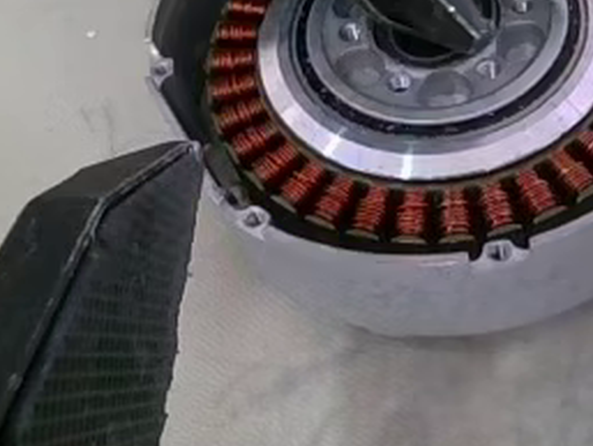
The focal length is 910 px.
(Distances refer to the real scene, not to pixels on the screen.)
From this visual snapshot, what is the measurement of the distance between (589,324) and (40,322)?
0.307 ft

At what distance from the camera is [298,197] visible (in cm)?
12.3

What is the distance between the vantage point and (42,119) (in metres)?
0.18

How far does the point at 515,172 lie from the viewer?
11.8 cm

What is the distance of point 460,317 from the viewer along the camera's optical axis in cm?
12.4

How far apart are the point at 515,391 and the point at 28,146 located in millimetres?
103

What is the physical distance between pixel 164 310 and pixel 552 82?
0.203ft

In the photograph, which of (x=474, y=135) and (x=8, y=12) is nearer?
(x=474, y=135)

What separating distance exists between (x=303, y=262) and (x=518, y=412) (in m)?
0.04

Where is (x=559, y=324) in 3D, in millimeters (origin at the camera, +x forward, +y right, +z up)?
(140, 41, -16)

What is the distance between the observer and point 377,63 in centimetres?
13.0

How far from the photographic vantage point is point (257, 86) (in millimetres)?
134

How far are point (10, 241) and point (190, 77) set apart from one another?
7.4cm

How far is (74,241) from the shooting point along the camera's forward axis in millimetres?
75

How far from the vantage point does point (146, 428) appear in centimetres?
8.9

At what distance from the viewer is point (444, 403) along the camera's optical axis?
0.14 m

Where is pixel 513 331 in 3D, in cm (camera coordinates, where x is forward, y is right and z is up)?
(14.1, 3.4, -1.7)

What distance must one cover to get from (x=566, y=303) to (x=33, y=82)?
118 millimetres

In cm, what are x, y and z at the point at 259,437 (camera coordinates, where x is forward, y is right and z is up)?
(14.4, -0.5, -3.2)
